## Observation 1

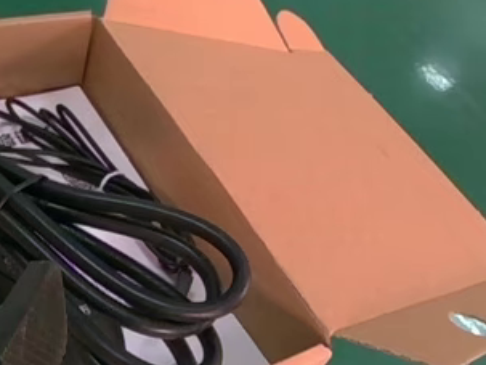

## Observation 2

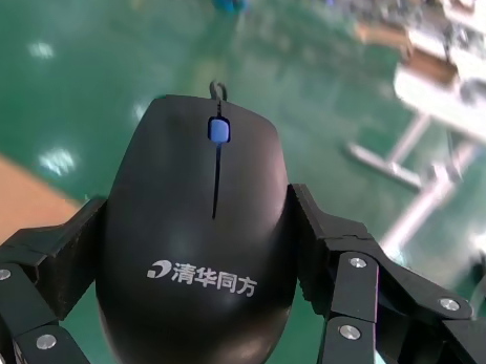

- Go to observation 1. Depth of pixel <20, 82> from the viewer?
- about 423 millimetres
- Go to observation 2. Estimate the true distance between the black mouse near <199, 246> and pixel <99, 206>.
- about 39 millimetres
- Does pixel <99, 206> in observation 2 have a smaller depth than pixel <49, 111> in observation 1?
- yes
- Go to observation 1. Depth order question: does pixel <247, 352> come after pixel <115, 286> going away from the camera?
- yes
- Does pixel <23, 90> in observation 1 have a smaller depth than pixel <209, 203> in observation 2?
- no
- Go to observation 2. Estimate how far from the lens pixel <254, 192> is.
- about 137 millimetres
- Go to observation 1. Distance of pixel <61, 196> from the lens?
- about 249 millimetres
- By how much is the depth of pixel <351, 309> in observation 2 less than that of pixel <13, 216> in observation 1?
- 135 millimetres
